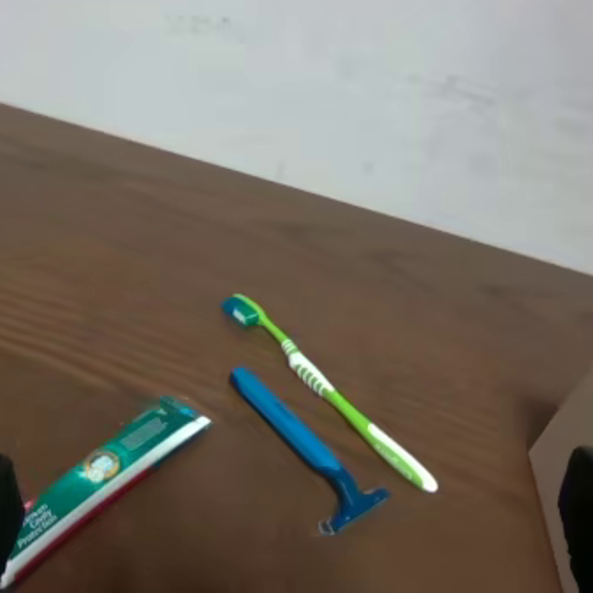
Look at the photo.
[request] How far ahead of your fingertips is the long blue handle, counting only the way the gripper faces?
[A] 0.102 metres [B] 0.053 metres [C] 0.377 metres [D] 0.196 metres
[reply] D
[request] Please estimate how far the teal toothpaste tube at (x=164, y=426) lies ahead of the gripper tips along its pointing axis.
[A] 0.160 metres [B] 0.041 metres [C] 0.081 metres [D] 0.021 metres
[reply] A
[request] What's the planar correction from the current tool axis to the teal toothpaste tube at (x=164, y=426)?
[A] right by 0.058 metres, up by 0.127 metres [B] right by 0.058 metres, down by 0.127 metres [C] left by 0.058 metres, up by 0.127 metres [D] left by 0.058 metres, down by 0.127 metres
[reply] D
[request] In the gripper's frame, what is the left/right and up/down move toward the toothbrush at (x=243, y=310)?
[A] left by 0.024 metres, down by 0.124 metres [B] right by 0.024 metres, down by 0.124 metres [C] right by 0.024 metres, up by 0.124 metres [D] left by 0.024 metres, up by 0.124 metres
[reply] A
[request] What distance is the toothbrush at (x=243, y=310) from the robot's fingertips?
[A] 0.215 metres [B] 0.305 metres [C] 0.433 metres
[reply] B
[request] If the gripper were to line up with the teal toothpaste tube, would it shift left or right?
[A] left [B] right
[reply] A
